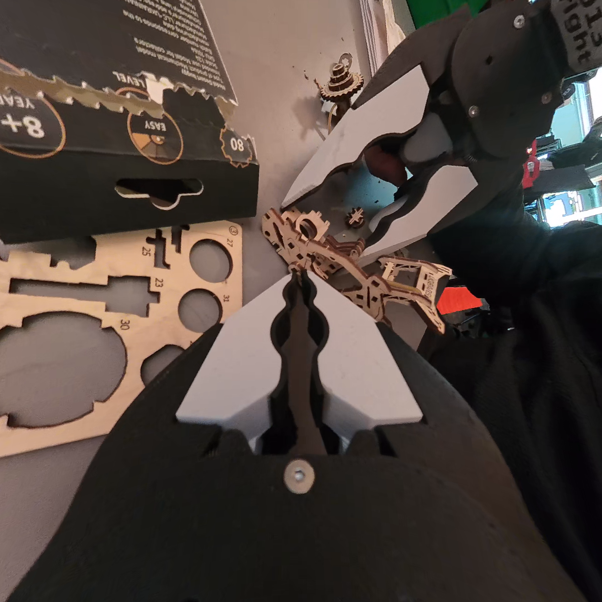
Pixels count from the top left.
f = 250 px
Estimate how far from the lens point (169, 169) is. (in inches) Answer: roughly 3.6 in
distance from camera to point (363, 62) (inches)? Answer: roughly 11.1 in
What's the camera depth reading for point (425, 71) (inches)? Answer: roughly 5.3 in
